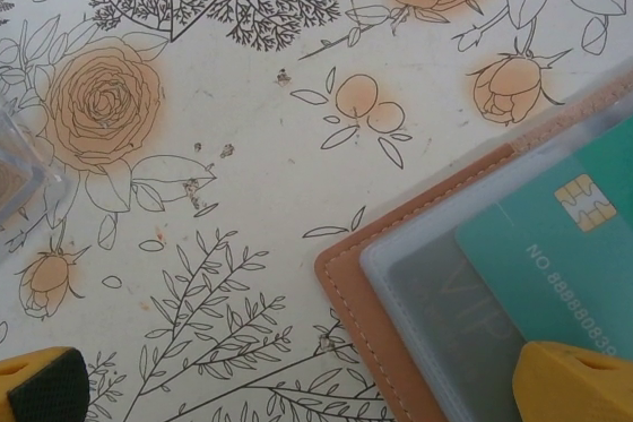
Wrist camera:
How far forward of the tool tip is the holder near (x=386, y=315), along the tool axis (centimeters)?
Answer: 1.9
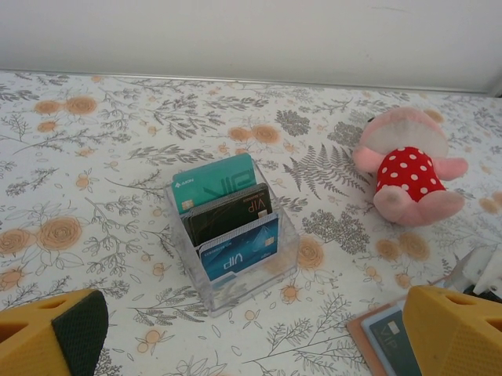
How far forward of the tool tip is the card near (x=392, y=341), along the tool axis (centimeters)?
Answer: 13.7
